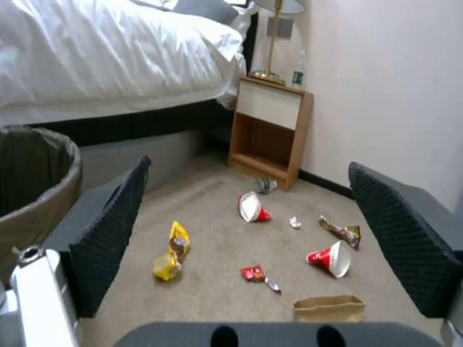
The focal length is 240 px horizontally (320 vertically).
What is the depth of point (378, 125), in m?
1.301
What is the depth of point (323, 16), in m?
1.339
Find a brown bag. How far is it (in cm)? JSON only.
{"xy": [340, 309], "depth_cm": 58.5}
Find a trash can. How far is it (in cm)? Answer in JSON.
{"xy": [41, 164], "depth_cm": 47.6}
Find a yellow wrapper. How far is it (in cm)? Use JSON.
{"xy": [166, 265], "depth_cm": 61.2}
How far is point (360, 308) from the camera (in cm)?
61.5
